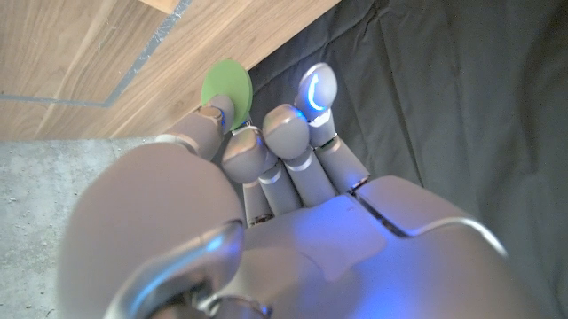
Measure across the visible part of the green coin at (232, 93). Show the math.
Actual size ~ 3.3 cm
Endpoints: (208, 73), (250, 108)
Size in the image = sqrt((250 - 208)**2 + (108 - 73)**2) = 55 px
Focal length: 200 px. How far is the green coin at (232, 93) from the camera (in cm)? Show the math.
Depth = focal length * actual size / size in the image = 200 * 3.3 / 55 = 12.0 cm
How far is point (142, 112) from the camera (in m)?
0.571
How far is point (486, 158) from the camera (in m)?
0.420
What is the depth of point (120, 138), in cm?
69.2
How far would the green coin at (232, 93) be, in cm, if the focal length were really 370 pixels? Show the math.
Depth = focal length * actual size / size in the image = 370 * 3.3 / 55 = 22.2 cm
